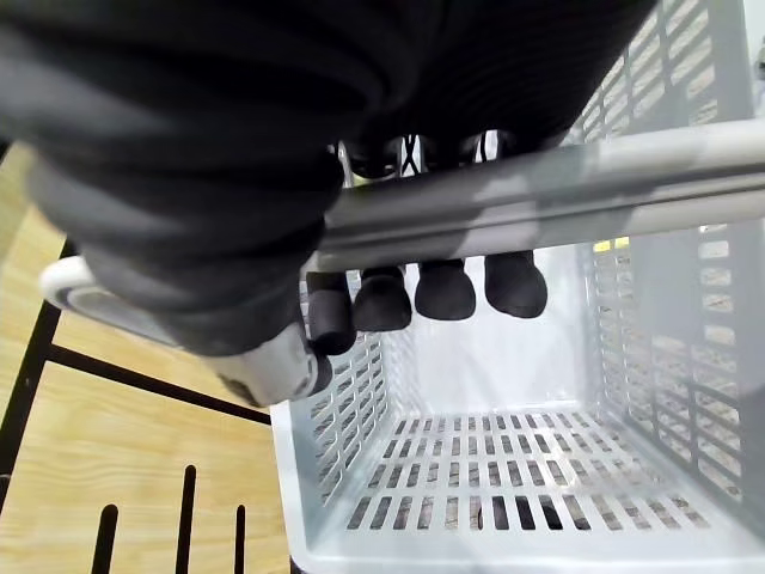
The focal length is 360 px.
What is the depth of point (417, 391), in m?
0.375
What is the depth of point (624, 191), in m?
0.079
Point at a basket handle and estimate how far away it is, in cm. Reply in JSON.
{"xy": [574, 193], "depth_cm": 7.9}
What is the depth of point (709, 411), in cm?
20.5
